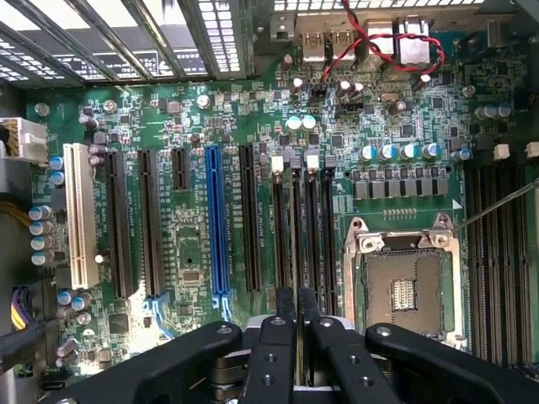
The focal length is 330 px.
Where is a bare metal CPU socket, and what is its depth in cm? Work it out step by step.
Position in the image: (402, 278)
Edges: (366, 294), (441, 292)
Apparent size = sqrt((441 - 366)^2 + (294 - 292)^2) = 75 px
Actual size: about 4.9 cm
Depth = focal length * actual size / apparent size = 330 * 4.9 / 75 = 21.6 cm
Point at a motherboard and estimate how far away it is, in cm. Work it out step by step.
Position in the image: (199, 198)
Edges: (49, 220), (533, 196)
Apparent size = sqrt((533 - 49)^2 + (220 - 196)^2) = 485 px
Actual size: about 31.5 cm
Depth = focal length * actual size / apparent size = 330 * 31.5 / 485 = 21.4 cm
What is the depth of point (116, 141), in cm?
20.9
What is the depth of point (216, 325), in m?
0.105
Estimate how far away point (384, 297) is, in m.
0.213
